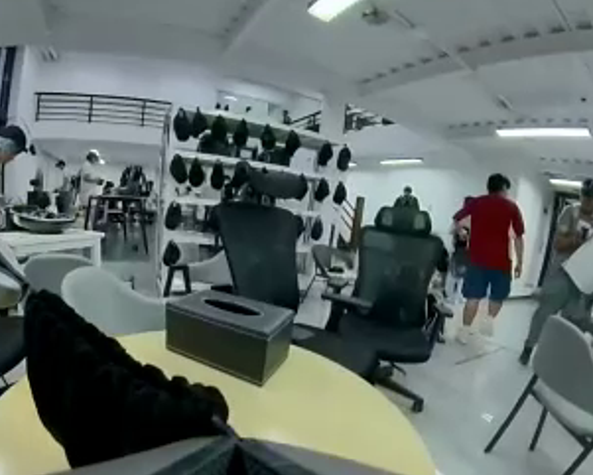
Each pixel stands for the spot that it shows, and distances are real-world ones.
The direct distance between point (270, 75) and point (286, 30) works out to 64 cm.
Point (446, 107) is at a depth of 420 cm.
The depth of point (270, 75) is 350 cm.
